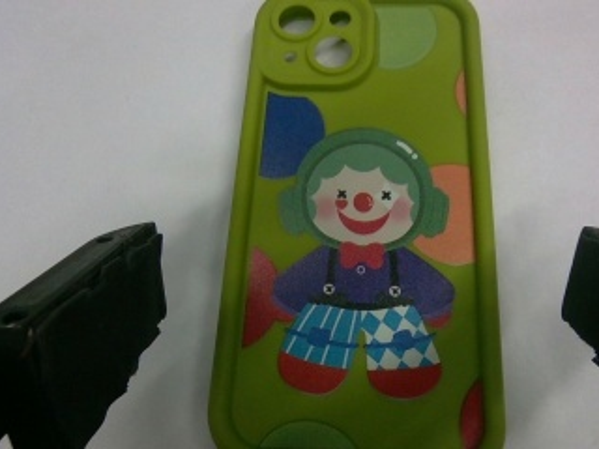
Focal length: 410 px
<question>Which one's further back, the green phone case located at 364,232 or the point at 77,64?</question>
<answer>The point at 77,64 lies farther out.</answer>
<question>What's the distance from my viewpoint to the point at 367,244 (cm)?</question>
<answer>Roughly 11.4 cm from the viewpoint.</answer>
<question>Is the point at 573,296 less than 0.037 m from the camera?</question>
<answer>No.</answer>
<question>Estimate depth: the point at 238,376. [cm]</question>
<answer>Somewhere near 10.8 cm.</answer>
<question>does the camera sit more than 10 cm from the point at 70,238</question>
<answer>Yes.</answer>
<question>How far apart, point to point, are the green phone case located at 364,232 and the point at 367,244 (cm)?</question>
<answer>My estimate is 0.3 cm.</answer>
